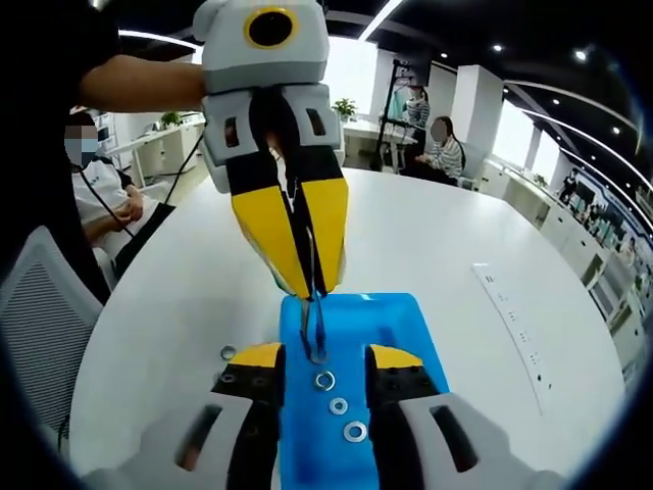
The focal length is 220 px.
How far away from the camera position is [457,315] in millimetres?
236

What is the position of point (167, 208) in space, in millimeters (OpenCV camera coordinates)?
(-684, -176, 728)

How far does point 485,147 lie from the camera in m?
2.855

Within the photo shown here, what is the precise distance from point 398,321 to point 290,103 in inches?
8.07

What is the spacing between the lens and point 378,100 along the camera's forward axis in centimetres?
319.6

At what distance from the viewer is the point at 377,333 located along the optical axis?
208 millimetres

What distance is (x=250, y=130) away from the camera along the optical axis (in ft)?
0.306

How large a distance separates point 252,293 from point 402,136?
205.2cm

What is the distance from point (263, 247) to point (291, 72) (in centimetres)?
10.8

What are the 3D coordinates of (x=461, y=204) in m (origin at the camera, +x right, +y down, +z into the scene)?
(0.406, -0.137, 0.554)

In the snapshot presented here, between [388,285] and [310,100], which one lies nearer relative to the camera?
[310,100]

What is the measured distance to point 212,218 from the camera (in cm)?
35.2

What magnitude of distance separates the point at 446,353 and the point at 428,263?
156mm

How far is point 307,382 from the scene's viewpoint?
0.163 m

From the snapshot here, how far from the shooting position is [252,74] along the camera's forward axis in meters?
0.089

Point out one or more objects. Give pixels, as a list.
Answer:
- tweezers [311, 331]

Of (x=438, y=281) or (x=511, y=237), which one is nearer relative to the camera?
(x=438, y=281)

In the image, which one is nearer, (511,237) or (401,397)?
(401,397)
